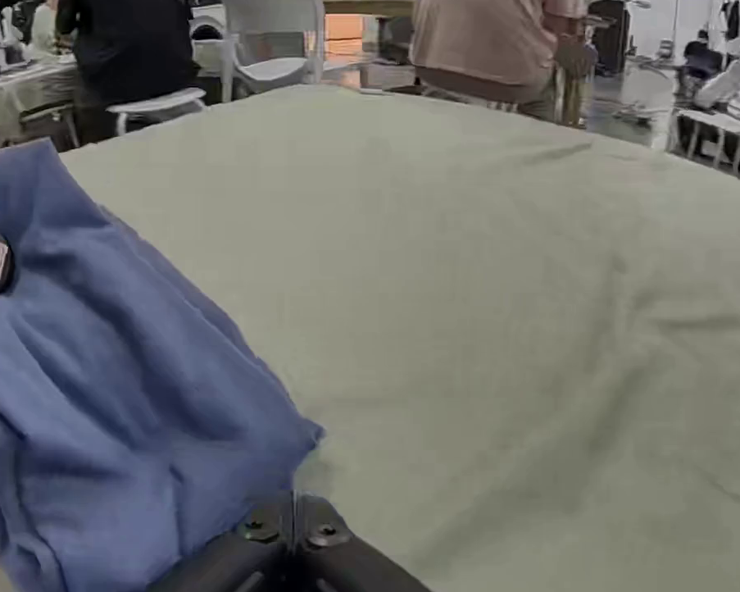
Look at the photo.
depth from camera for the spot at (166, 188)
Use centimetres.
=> 50 centimeters.
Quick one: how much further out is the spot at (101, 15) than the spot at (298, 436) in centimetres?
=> 81 centimeters.
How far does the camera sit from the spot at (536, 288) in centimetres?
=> 34 centimeters.
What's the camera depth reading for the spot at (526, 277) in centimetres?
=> 35 centimeters.
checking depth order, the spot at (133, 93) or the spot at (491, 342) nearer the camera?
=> The spot at (491, 342).
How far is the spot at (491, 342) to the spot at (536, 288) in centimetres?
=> 8 centimeters.
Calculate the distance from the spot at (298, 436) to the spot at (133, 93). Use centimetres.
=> 132 centimeters.
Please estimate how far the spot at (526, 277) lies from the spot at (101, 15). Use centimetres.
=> 130 centimeters.
